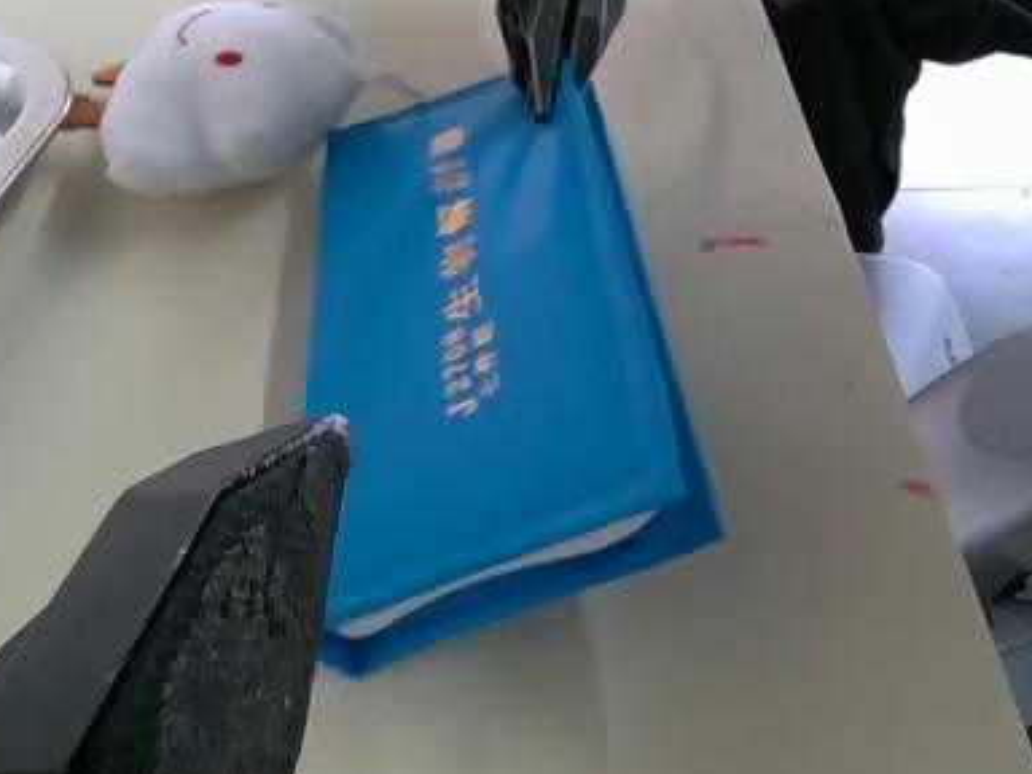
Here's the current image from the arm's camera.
With the camera turning leftward, would whatever is at the centre of the current view leave the shot earlier or later than the white plush toy?
Earlier
With x increasing rightward, is the step dx from the image centre to the white plush toy positive?
No
